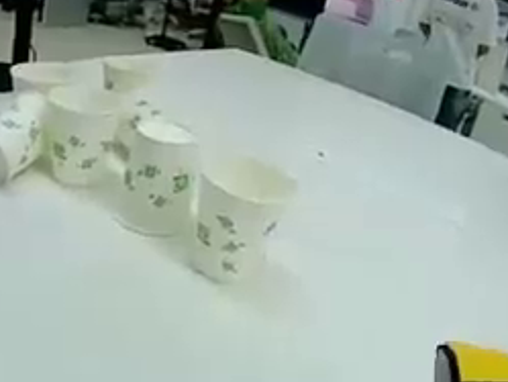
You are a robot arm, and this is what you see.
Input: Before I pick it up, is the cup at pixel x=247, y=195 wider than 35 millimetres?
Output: Yes.
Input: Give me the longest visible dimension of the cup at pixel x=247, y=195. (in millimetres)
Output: Estimated 100 millimetres.
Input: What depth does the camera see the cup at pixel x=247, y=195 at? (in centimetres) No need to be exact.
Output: The cup at pixel x=247, y=195 sits about 31 centimetres away.
